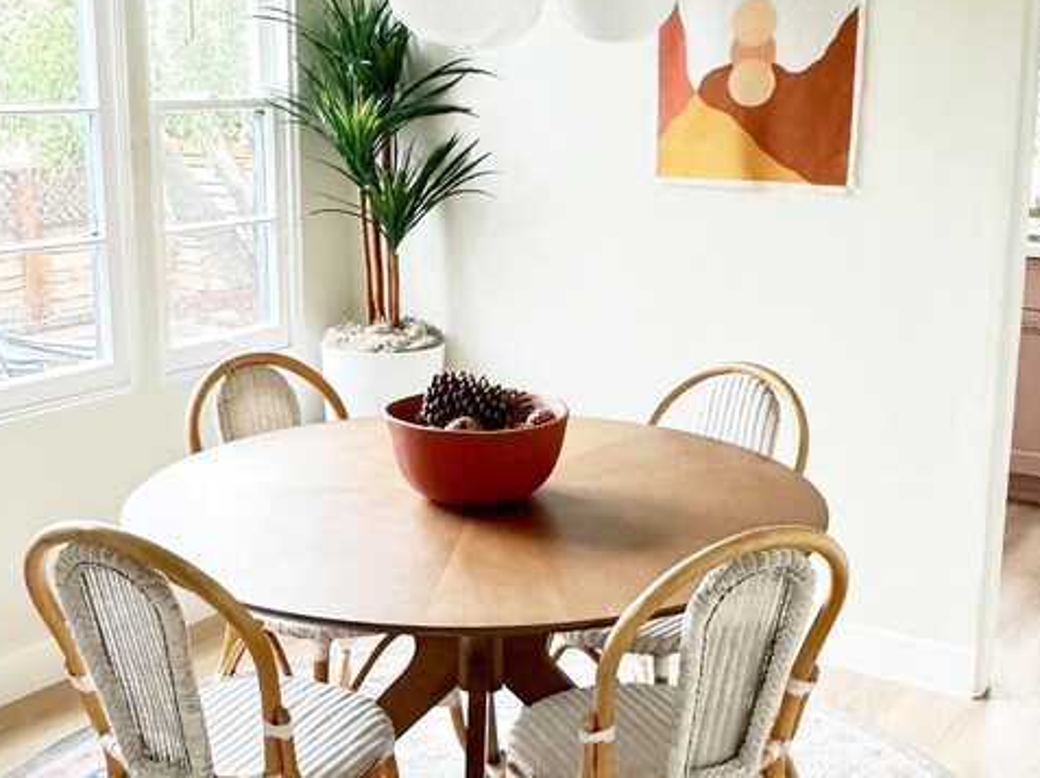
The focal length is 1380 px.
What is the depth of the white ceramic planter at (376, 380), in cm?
406.2
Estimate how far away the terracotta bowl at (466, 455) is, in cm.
239.1
